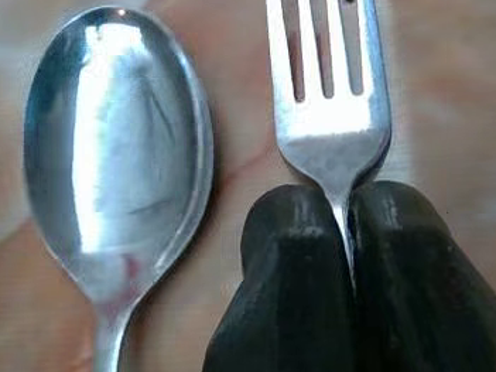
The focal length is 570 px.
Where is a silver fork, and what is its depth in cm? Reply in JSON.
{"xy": [332, 137], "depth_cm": 12.0}
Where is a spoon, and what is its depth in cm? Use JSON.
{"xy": [119, 156], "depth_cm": 11.2}
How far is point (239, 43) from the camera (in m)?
0.134
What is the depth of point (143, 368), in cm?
10.9
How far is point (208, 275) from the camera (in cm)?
11.4
